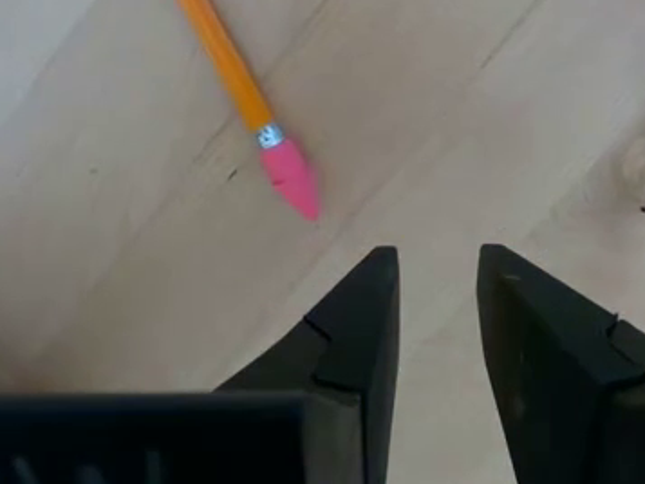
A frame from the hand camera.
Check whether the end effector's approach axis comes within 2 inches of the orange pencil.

yes

